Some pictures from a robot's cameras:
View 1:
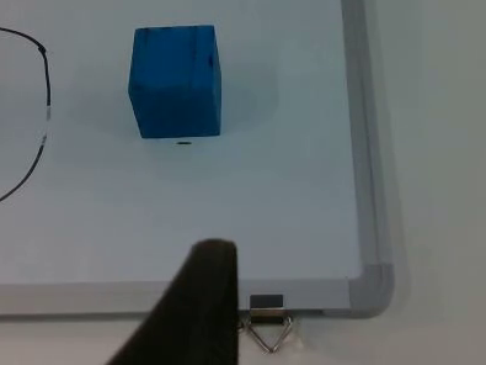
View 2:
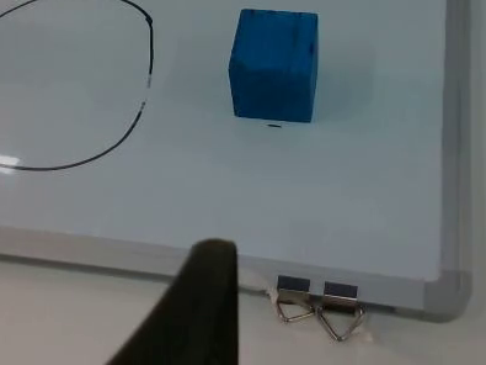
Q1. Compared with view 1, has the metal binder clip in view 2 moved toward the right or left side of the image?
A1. right

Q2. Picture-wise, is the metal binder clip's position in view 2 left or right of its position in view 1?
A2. right

